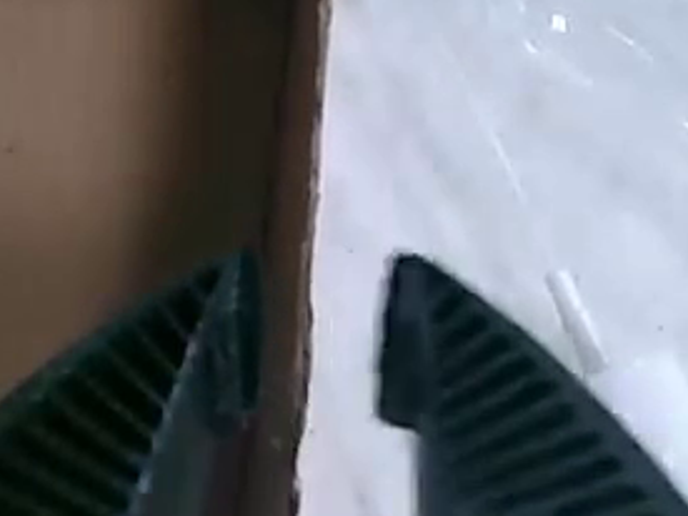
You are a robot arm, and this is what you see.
Q1. Estimate the real-world distance between the spot at pixel column 266, row 191 and the spot at pixel column 354, row 276. In inches, please.
A1. About 0.9 inches.

Q2. Measure how far the spot at pixel column 128, row 384 and the thin tube at pixel column 576, row 321 are from each other. In inches, please.
A2. About 4.2 inches.

Q3. What depth does the camera see the thin tube at pixel column 576, row 321 at? In inches, please.
A3. About 7.8 inches.

Q4. the camera and the spot at pixel column 676, row 462 more than 10 inches apart? Reply YES or NO.
A4. NO.

